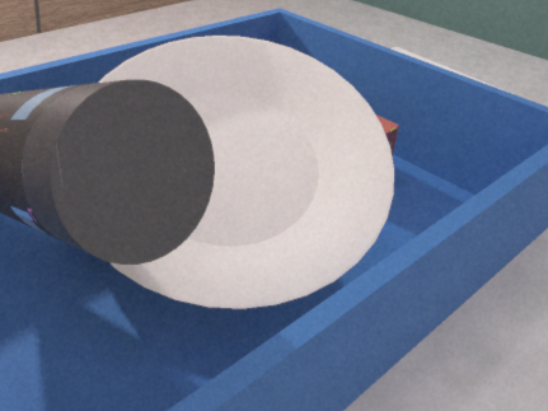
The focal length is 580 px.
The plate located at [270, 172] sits 49.0 centimetres from the camera.
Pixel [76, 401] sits 39.3 centimetres from the camera.
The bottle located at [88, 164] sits 25.0 centimetres from the camera.
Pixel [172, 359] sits 43.4 centimetres from the camera.
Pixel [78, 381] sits 40.6 centimetres from the camera.
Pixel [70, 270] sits 49.1 centimetres from the camera.
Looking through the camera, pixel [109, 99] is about 25.3 centimetres away.
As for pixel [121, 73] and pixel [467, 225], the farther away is pixel [121, 73].
